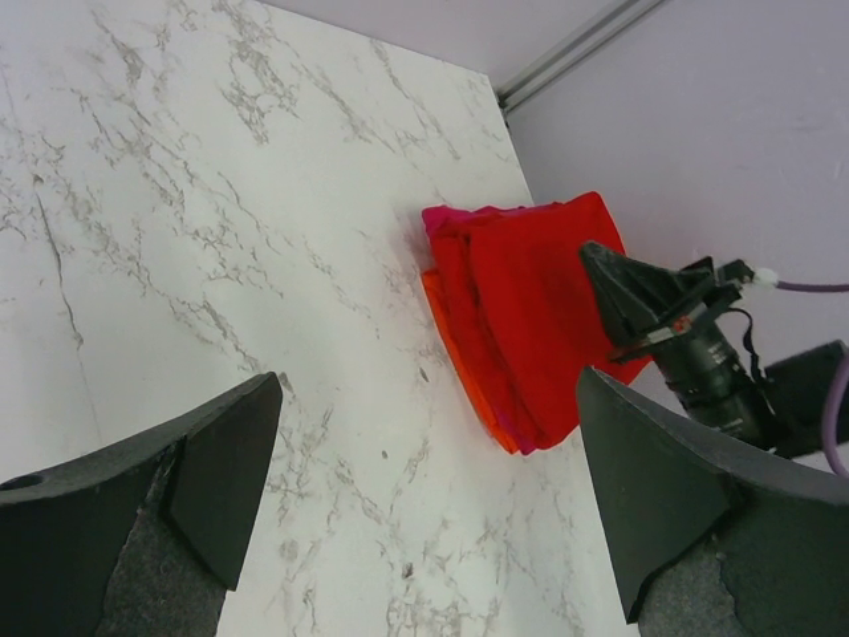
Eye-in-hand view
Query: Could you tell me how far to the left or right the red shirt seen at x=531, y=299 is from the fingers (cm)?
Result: Close to 8.9 centimetres to the right.
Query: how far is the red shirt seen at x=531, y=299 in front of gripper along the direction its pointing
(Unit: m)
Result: 0.225 metres ahead.
